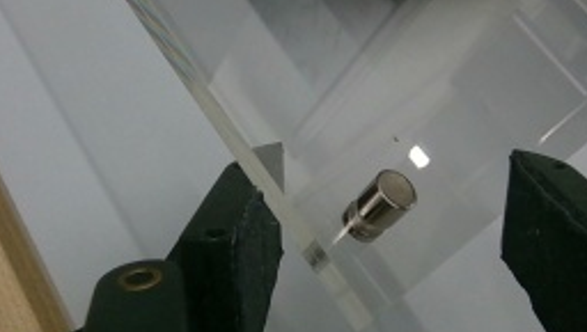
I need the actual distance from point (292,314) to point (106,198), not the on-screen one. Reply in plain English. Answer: I get 5.4 centimetres.
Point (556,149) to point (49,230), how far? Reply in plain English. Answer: Close to 16.8 centimetres.
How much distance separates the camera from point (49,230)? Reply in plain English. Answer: Around 12.2 centimetres.
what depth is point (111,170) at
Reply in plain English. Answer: About 13.2 centimetres from the camera.
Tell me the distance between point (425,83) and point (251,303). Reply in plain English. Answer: ~13.2 centimetres
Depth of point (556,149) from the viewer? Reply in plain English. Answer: The depth is 18.1 centimetres.
